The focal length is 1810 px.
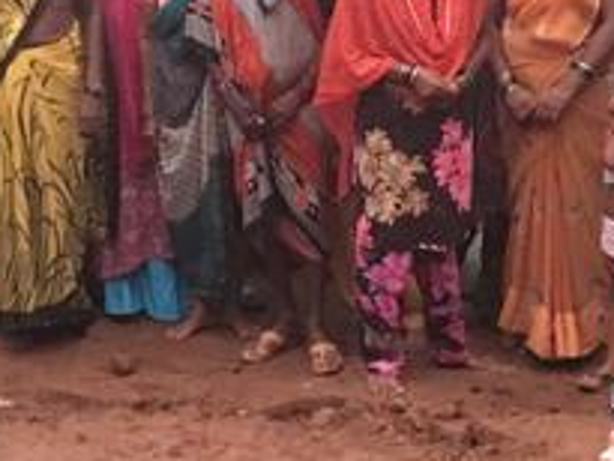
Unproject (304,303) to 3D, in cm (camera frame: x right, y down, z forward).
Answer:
(-1, 27, 665)

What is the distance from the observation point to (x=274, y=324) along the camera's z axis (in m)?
6.35

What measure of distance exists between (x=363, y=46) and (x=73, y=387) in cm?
146

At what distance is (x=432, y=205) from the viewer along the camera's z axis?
5846 mm

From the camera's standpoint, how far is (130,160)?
21.0ft

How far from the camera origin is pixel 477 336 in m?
6.43

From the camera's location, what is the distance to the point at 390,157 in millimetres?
5822

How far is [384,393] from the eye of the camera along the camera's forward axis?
5801 millimetres

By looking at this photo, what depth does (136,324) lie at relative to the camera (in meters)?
6.56

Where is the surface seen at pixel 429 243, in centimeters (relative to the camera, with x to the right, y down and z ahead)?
(40, 4, 589)

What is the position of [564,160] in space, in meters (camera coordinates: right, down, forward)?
(0.84, -0.23, 5.92)

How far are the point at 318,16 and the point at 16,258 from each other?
52.2 inches

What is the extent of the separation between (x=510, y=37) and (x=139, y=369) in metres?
1.66

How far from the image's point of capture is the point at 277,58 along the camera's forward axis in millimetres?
5992

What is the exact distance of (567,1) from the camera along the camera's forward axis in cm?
571

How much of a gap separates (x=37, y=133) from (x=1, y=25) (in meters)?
0.38

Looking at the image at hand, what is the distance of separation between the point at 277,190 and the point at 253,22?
23.5 inches

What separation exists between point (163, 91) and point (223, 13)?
0.40 meters
